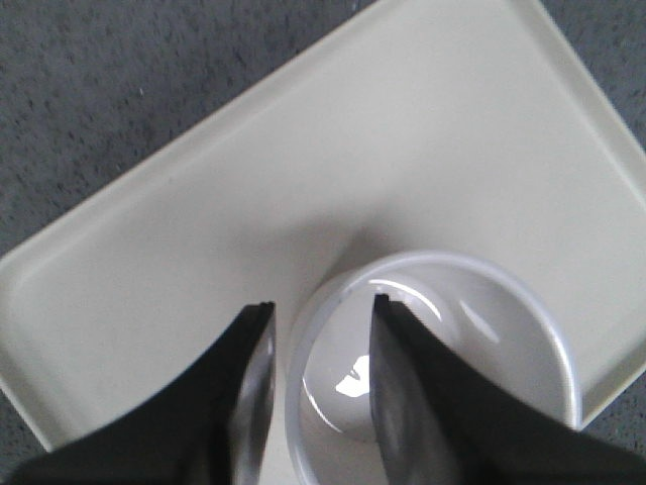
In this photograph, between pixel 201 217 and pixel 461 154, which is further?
pixel 461 154

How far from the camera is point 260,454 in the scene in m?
0.10

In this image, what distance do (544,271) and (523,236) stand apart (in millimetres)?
20

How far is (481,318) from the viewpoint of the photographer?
20.5 cm

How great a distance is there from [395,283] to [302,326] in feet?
0.16

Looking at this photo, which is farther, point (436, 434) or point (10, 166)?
point (10, 166)

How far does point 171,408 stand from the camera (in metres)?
0.07

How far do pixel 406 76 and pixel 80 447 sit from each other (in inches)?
8.97

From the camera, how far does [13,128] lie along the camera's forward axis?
0.748 feet

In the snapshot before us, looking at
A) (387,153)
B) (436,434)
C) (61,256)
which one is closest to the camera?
(436,434)

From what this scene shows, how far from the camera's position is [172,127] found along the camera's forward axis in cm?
23.7

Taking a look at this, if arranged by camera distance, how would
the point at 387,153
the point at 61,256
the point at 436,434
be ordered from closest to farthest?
the point at 436,434, the point at 61,256, the point at 387,153

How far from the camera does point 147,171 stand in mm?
225

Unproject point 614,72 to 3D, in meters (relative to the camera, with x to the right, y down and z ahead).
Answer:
(0.159, -0.081, 0.273)

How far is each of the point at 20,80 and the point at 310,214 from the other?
14.7 centimetres

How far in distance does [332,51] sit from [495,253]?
0.13 meters

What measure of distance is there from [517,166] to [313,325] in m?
0.15

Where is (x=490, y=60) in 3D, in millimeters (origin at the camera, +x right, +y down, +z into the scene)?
(87, -83, 260)

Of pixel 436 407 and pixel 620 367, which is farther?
pixel 620 367

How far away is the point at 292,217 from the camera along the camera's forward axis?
23.9 centimetres

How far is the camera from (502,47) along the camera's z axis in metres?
0.26

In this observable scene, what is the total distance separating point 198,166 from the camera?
0.23 metres

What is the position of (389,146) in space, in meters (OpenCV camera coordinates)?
(0.033, -0.037, 0.249)
